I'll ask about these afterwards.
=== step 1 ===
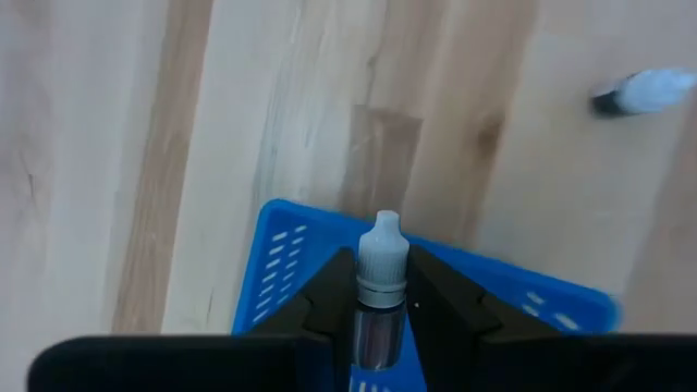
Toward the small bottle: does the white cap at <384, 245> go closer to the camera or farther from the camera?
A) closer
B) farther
B
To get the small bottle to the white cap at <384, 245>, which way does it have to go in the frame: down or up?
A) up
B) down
B
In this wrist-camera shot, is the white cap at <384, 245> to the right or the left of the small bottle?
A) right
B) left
B
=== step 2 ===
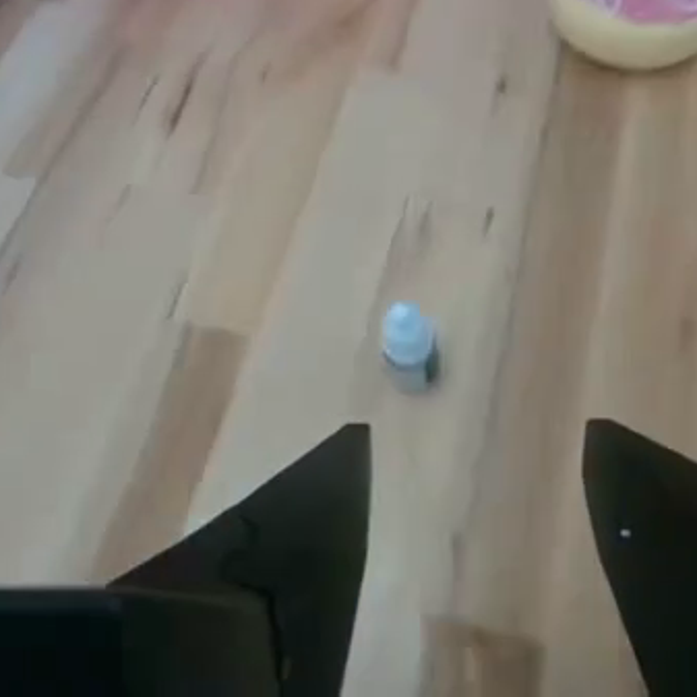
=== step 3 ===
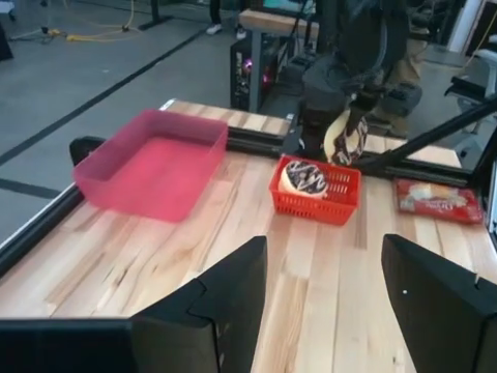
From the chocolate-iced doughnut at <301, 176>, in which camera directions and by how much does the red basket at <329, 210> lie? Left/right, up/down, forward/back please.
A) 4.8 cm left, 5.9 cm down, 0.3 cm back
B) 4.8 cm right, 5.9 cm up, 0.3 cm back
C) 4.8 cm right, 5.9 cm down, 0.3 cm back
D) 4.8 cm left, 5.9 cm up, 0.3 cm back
C
